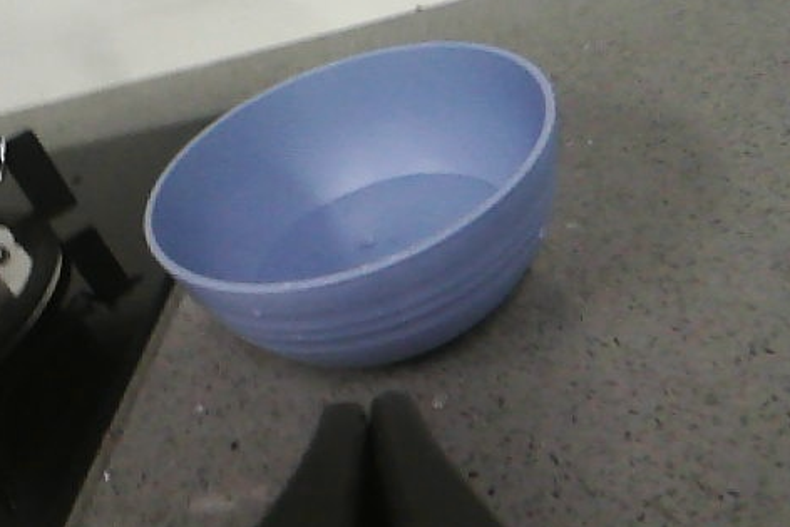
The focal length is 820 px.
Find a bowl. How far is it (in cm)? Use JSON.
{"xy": [359, 211], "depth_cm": 35.0}
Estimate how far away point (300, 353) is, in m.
0.26
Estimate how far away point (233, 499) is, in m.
0.27
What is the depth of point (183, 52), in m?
0.59
